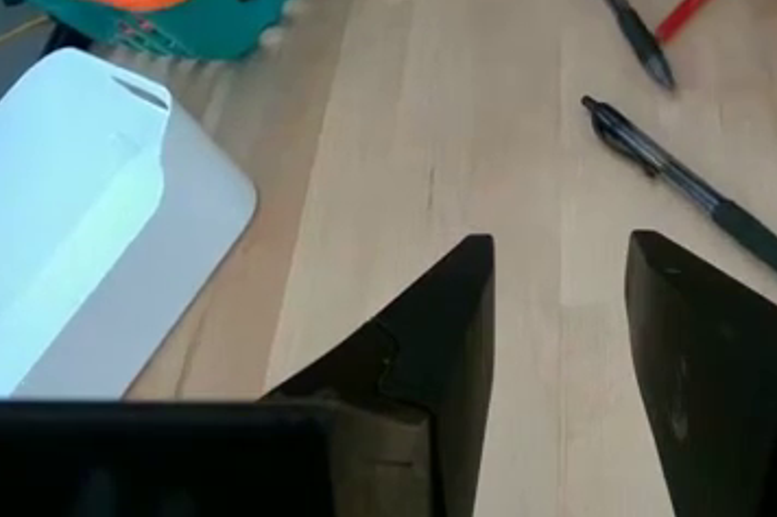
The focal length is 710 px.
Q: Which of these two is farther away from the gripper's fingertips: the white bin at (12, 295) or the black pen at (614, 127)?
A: white bin
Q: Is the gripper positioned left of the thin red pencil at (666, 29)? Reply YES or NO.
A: YES
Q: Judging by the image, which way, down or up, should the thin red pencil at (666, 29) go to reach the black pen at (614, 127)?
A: down
